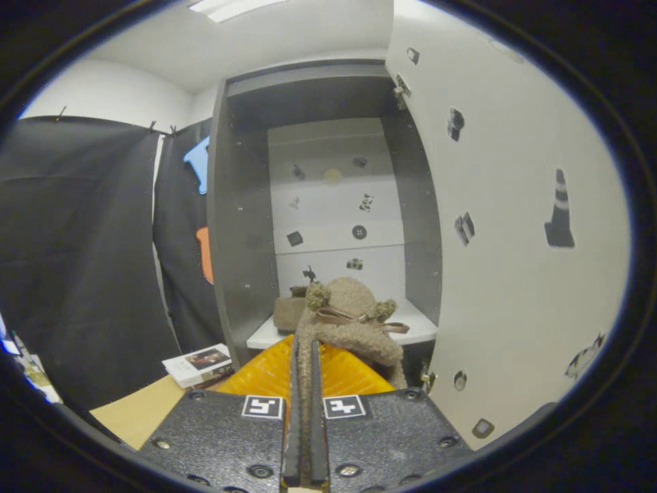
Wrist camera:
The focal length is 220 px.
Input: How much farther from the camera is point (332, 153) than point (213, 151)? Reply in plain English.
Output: Along the optical axis, point (332, 153) is offset behind point (213, 151) by 11.4 inches.
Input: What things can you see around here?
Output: There is a grey cabinet with a white door, a fuzzy brown plush item, a white box with a picture on it, black curtains, and blue and orange shapes on the left.
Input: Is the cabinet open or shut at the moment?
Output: It's open.
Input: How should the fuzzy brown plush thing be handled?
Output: Grip it gently but securely by its soft fabric, and keep it clear of the cabinet's edges as you move it.
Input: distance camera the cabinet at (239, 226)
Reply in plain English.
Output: The cabinet at (239, 226) lies at roughly 15.1 inches from the camera.
